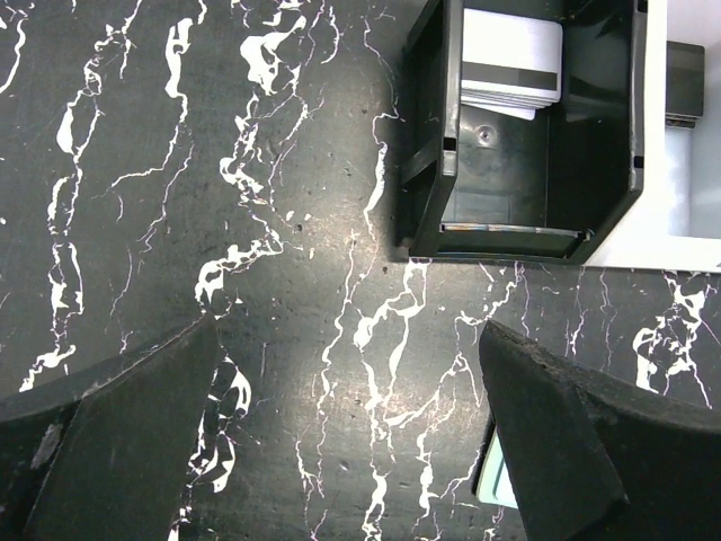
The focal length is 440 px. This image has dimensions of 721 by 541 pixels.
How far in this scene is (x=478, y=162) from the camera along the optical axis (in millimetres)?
310

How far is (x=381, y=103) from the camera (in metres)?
0.302

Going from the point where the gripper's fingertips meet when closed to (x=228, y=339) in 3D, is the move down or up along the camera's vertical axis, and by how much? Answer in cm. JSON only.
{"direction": "down", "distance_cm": 2.4}

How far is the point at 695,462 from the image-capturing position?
55 mm

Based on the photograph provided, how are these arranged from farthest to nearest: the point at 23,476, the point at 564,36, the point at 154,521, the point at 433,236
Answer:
the point at 564,36, the point at 433,236, the point at 154,521, the point at 23,476

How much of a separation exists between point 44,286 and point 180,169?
110 mm

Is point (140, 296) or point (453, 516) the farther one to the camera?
point (453, 516)

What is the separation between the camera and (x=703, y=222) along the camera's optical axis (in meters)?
0.325

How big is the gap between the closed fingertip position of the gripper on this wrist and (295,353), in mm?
150

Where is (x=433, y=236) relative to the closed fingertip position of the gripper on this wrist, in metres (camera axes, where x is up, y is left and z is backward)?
(0.041, -0.049, -0.111)

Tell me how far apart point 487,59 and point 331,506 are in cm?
31.8

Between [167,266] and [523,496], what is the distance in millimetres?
241

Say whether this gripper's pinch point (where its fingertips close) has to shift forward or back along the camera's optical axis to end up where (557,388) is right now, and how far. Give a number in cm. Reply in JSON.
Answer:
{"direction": "back", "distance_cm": 5.8}

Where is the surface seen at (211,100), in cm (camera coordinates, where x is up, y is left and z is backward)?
(11.2, 9.1, -28.4)

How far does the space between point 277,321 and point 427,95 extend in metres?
0.175

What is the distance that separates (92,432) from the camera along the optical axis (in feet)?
0.257

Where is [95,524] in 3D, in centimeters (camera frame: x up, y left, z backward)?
(-4.6, 4.8, -8.1)

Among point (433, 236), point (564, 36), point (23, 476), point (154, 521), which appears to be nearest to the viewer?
point (23, 476)

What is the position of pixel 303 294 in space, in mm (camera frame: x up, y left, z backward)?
(-14, 32, -292)

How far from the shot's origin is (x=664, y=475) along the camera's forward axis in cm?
6.0

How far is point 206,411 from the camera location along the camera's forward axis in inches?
11.10

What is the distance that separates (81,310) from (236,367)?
101 millimetres

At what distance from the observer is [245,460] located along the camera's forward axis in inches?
11.23

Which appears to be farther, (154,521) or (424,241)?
(424,241)

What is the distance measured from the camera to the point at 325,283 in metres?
0.294

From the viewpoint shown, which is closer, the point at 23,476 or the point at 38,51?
the point at 23,476

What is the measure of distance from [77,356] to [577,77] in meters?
0.368
